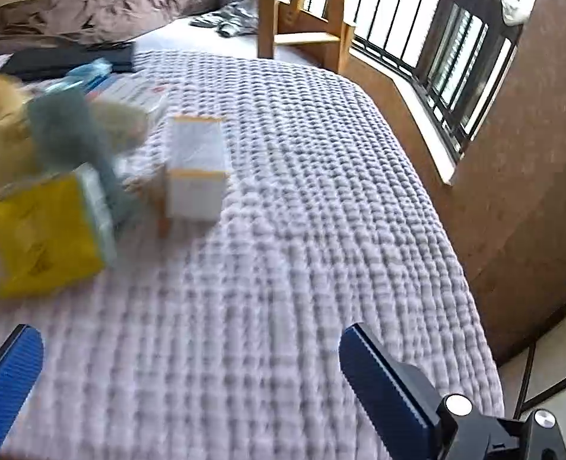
Input: which of the surface at (292, 60) and the surface at (489, 190) does the camera see from farther away
Output: The surface at (292, 60)
Input: Say the depth of the surface at (438, 249).
Output: 10 inches
Input: What depth does the camera see the surface at (355, 234) at?
Output: 10 inches
Input: Which is closer: the surface at (15, 243), the surface at (134, 123)?
Output: The surface at (15, 243)
Input: what is distance between the surface at (292, 60) and the surface at (355, 234)
Output: 54 inches
